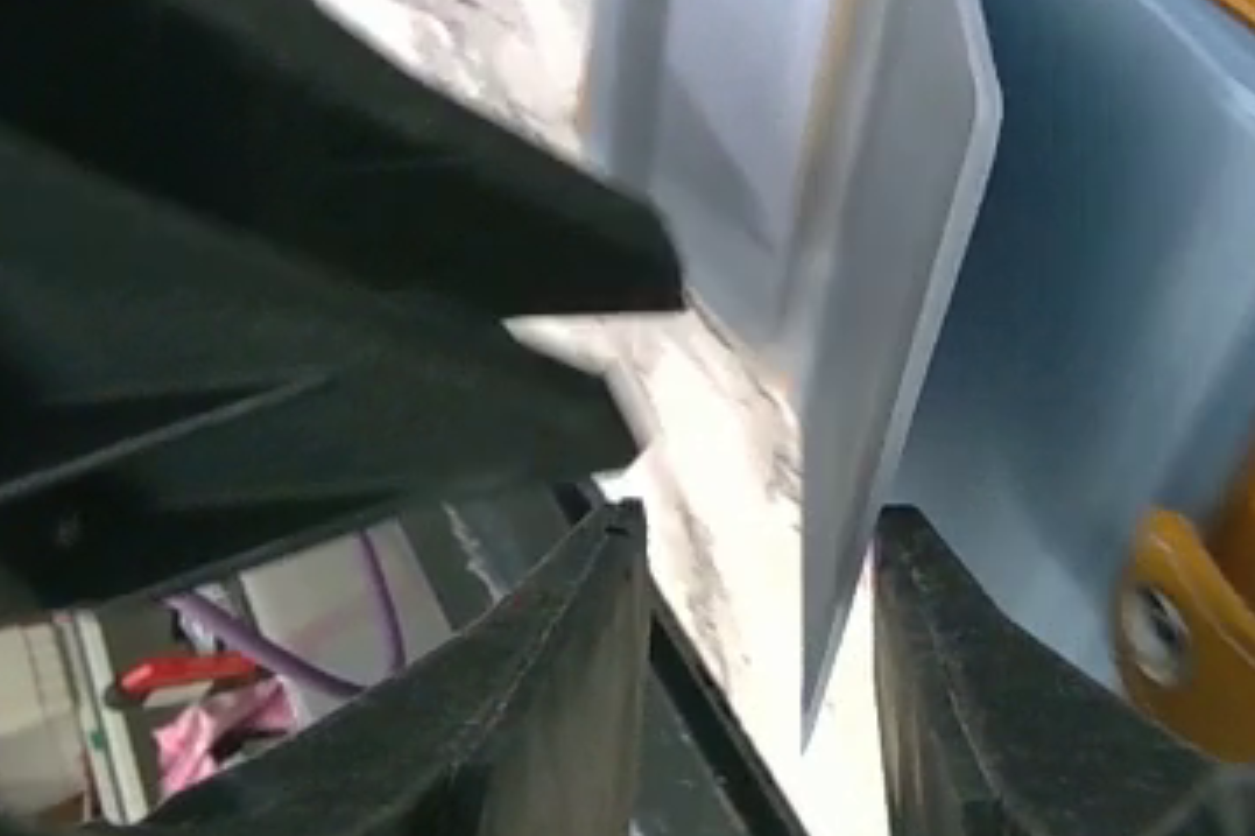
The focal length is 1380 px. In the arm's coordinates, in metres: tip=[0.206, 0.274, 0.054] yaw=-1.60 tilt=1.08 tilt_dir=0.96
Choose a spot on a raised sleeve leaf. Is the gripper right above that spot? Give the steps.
Raised sleeve leaf: at (893, 309)
Where the gripper would land: (985, 461)
Gap right in the image: about 0.009 m (as if seen from straight overhead; perspective puts the point's pixel left of the landing spot)
Gap up in the image: about 0.026 m
Image right, in the arm's axes = (cos(yaw), sin(yaw)) = (cos(-1.60), sin(-1.60)) = (-0.029, -1.000)
Image up, in the arm's axes = (-sin(yaw), cos(yaw)) = (1.000, -0.029)
Move = gap right * image right + gap up * image up = 0.009 * (-0.029, -1.000) + 0.026 * (1.000, -0.029) = (0.026, -0.010) m
New position = tip + move = (0.206, 0.274) + (0.026, -0.010) = (0.232, 0.264) m
Distance to move = sqrt(0.026^2 + (-0.010)^2) = 0.028 m
Lined up (within 0.02 m)? 0.028 >= 0.02, so no
